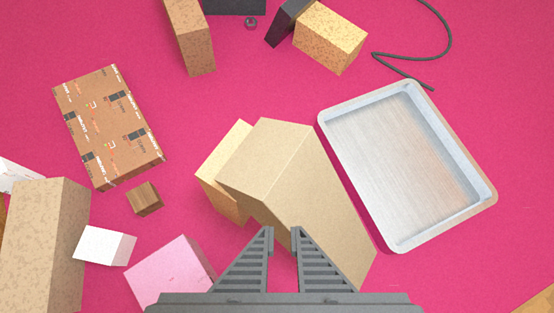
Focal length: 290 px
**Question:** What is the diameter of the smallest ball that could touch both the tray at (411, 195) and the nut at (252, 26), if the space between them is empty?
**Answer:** 19 centimetres

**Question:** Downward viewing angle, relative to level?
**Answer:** 68 deg

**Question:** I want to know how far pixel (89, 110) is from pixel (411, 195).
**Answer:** 44 centimetres

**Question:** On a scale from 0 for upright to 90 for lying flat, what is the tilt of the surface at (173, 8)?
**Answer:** 90 deg

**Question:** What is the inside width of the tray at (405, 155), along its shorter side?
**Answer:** 16 centimetres

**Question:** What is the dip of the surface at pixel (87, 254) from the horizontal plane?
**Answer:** 0 deg

